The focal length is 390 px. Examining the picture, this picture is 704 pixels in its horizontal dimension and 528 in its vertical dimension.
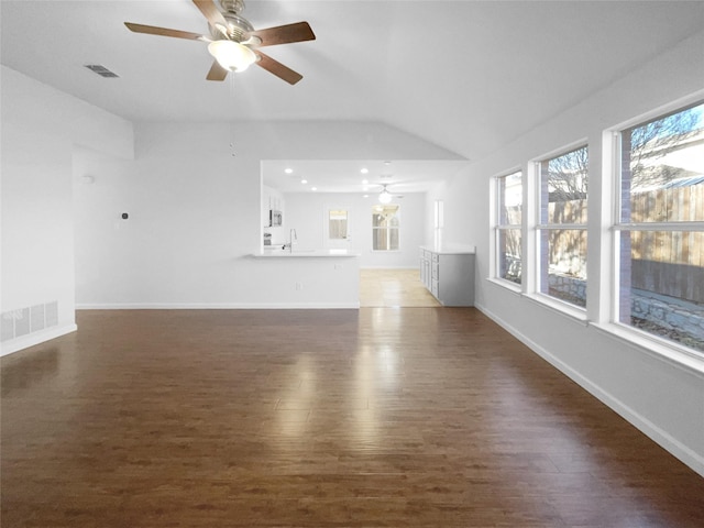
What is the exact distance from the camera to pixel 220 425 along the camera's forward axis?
250 cm

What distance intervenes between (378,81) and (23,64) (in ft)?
11.6

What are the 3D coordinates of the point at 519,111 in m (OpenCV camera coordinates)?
(1.64, -1.49, 3.82)

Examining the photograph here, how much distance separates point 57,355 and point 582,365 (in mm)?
4842

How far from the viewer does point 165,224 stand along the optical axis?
20.0 feet

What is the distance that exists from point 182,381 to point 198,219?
3451mm

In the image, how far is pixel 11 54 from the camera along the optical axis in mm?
3623

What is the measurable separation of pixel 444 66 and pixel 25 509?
4065mm

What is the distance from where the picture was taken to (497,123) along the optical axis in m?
4.33

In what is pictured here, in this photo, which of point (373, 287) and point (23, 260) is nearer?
point (23, 260)

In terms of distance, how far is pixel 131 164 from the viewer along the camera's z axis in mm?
6027

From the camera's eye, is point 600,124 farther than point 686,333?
Yes

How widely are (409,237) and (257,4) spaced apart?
944cm

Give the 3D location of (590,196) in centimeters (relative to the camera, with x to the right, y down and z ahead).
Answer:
(186, -53, 306)

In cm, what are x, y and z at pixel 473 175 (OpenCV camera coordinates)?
(198, -144, 637)

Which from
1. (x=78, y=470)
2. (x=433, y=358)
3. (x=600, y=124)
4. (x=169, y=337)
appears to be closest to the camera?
(x=78, y=470)

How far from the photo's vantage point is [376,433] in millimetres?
2385

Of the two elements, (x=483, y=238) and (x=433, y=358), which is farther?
(x=483, y=238)

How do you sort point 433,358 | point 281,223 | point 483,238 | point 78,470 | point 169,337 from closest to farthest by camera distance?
point 78,470 → point 433,358 → point 169,337 → point 483,238 → point 281,223

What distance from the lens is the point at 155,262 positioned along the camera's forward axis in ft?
20.1

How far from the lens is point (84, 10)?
2891 mm

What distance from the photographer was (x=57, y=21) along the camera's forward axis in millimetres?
3059

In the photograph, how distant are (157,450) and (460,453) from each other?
170cm
